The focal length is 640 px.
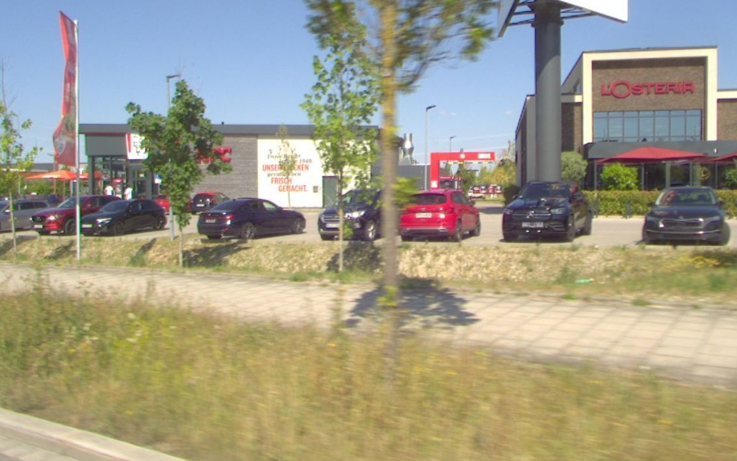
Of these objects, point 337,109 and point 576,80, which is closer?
point 337,109

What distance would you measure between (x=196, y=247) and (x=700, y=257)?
15787mm

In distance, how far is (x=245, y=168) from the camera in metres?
48.5

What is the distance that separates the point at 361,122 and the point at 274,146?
110ft

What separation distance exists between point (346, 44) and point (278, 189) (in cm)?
4427

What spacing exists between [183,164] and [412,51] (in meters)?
14.3

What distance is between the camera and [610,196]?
2910cm

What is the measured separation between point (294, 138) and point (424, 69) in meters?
44.1

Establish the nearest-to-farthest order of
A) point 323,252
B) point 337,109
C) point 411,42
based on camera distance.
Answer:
point 411,42 → point 337,109 → point 323,252

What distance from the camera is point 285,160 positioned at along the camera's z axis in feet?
139

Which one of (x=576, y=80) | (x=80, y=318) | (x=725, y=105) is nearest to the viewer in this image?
(x=80, y=318)

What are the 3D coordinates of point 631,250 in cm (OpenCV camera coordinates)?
(638, 48, 1554)

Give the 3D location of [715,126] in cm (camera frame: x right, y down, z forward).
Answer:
(2133, -613, 3879)

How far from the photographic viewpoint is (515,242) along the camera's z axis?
18.8 m

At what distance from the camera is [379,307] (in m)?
8.25

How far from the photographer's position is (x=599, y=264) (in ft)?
48.1

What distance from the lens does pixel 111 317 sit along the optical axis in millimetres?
7176

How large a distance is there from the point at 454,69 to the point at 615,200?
87.1 feet

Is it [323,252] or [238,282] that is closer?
[238,282]

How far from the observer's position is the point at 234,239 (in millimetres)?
23945

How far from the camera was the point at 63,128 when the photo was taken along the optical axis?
1753 cm

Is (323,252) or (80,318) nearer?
(80,318)

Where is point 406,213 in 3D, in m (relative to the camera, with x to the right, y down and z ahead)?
(0.27, -0.12, 4.56)
